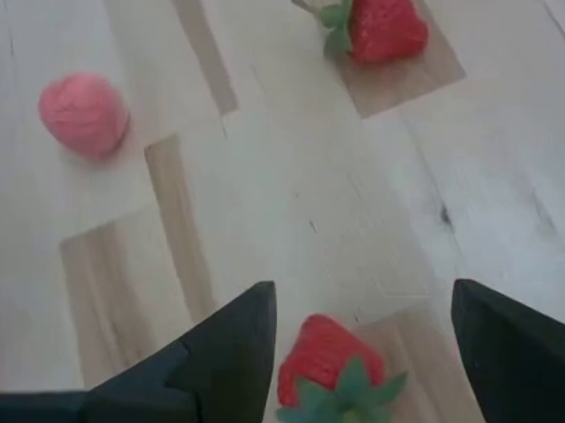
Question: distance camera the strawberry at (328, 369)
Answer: The strawberry at (328, 369) sits about 124mm away.

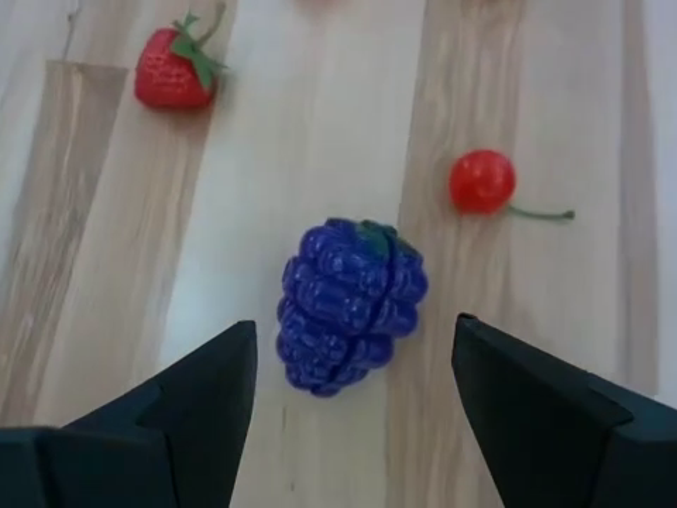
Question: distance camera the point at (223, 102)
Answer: The point at (223, 102) sits about 204mm away.

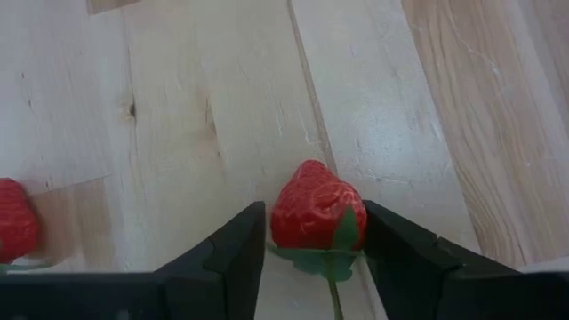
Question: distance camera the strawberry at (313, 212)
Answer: The strawberry at (313, 212) sits about 83mm away.

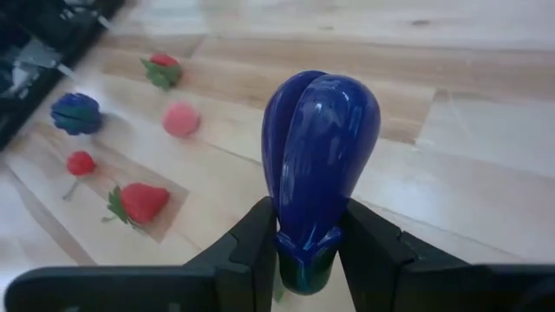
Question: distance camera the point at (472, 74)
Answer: The point at (472, 74) sits about 177mm away.

